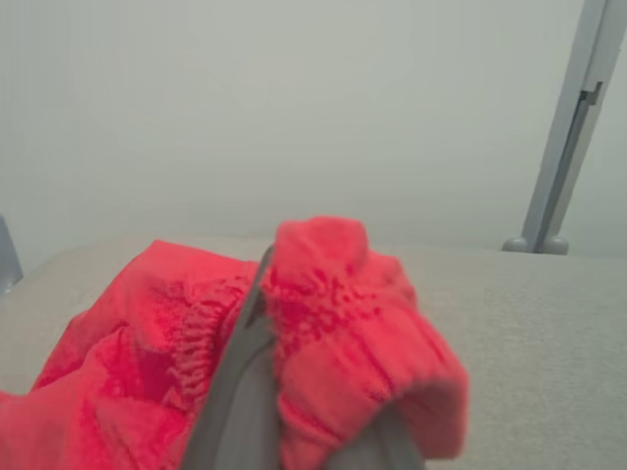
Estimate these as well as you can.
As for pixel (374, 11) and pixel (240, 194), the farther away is pixel (240, 194).
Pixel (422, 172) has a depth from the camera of 73 cm.
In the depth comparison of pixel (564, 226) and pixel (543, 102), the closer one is pixel (543, 102).
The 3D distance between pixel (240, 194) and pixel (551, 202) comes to 52 cm.
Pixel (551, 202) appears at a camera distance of 76 cm.
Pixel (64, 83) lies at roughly 69 cm from the camera.
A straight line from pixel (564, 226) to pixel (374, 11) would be 48 cm long.
